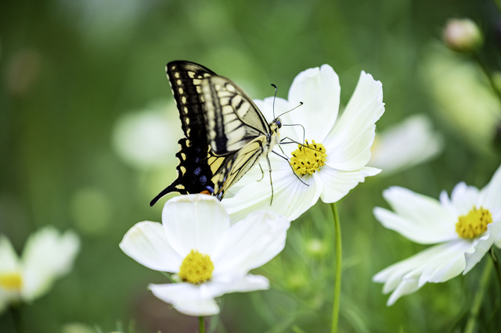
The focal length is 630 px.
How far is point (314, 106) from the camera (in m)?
0.270
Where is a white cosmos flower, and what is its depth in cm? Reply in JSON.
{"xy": [204, 250], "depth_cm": 22.2}
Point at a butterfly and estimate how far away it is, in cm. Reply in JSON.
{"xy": [215, 131], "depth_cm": 24.1}
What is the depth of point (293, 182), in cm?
26.0
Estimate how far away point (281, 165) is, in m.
0.276
